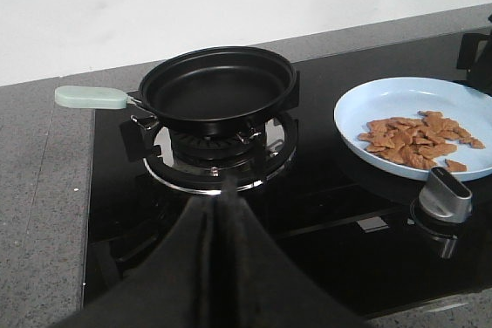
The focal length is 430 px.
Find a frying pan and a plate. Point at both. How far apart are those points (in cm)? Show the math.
Frying pan: pixel (222, 91), depth ~ 48.8 cm
Plate: pixel (393, 97), depth ~ 53.3 cm
Gap in the image plane ~ 21.3 cm
Depth gap = 53.3 - 48.8 = 4.5 cm
Straight-line distance = sqrt(gap in the image plane**2 + depth gap**2) = sqrt(21.3**2 + 4.5**2) = 21.8 cm
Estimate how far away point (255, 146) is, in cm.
44.8
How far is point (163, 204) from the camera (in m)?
0.426
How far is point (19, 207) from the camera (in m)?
0.449
